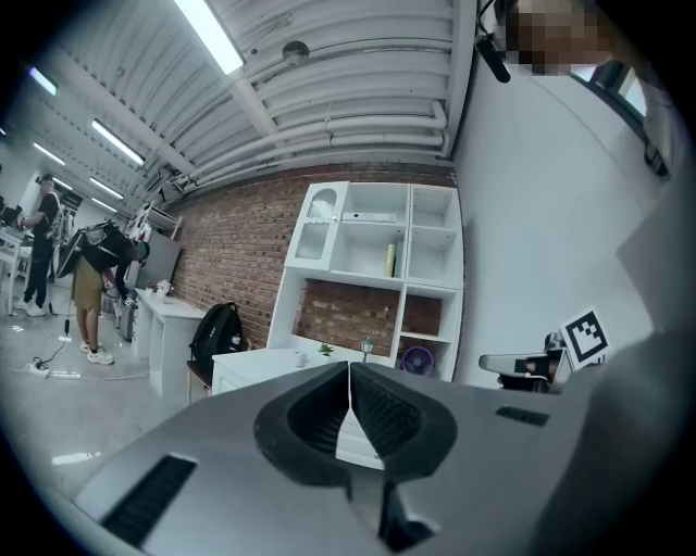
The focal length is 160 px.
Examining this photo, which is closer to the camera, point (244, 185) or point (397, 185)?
point (397, 185)

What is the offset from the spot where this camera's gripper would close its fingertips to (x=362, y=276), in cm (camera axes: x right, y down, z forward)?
(7.4, -7.0, 76.7)

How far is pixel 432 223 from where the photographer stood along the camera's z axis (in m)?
1.102

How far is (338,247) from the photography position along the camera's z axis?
1022 mm

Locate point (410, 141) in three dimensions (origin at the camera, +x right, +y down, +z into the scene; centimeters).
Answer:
(54.5, -119.4, 112.6)

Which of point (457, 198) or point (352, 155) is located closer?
point (457, 198)

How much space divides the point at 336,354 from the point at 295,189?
1677mm

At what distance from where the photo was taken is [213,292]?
157.1 centimetres

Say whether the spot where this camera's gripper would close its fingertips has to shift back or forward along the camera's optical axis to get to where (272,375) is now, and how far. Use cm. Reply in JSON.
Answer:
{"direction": "forward", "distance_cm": 47.7}

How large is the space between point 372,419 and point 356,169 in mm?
1884

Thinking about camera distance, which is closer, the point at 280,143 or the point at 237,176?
the point at 280,143

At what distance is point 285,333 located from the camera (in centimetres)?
107.6

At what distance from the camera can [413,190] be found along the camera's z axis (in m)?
0.967

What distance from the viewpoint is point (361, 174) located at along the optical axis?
148.4 cm

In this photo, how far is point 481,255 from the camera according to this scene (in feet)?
2.867

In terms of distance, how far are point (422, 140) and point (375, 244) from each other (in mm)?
1035

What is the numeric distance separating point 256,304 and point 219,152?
8.368 ft

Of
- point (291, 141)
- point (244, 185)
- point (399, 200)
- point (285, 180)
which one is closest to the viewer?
point (399, 200)

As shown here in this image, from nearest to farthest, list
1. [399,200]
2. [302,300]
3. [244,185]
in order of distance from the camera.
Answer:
[399,200] → [302,300] → [244,185]

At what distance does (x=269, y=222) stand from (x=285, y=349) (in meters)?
1.287

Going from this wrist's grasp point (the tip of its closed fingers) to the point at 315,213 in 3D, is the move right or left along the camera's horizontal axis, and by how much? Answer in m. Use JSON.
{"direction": "left", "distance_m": 0.219}

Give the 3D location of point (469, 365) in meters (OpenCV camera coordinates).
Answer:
(0.743, 0.527, 0.804)

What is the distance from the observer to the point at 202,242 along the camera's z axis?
6.119ft

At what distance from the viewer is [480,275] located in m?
0.871

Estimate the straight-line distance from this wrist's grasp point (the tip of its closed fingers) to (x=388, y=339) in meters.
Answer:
1.054

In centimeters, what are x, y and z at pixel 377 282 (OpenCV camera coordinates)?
(17.9, 2.0, 95.6)

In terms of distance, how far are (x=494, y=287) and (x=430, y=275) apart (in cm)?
39.9
